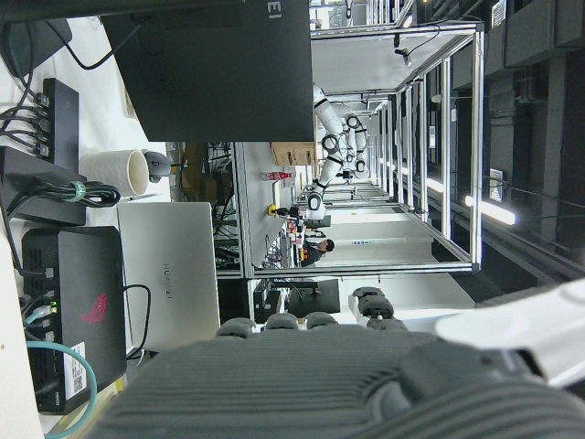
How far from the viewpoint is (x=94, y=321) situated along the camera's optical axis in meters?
0.688

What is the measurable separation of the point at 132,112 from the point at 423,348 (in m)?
0.897

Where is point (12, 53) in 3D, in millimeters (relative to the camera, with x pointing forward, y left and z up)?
(582, 389, 234)

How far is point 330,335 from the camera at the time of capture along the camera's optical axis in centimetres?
10.5

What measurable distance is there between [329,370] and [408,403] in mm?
18

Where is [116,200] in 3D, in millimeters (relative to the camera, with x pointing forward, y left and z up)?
(683, 285, 35)

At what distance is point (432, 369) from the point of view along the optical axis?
7.4 cm

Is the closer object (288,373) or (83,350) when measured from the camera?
(288,373)

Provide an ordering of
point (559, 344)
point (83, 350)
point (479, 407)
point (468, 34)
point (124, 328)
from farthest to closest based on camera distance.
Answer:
point (468, 34), point (124, 328), point (83, 350), point (559, 344), point (479, 407)

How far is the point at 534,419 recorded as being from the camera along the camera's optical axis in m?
0.060

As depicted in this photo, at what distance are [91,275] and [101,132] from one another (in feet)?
0.879

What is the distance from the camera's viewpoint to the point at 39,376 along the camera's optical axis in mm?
581

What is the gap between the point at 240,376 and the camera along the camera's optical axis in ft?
0.306

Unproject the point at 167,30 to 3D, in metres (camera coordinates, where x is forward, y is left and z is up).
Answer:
(0.645, 0.192, 0.293)

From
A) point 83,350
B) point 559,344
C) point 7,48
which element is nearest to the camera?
point 559,344

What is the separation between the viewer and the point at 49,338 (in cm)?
60.6

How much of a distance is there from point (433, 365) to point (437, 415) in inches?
0.59

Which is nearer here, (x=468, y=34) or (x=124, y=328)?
(x=124, y=328)

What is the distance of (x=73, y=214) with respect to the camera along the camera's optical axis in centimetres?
68.4

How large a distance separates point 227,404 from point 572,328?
0.241 feet

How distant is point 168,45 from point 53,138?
0.753ft

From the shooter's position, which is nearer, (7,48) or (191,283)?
(7,48)

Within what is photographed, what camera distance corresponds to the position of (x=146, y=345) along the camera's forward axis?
35.20 inches
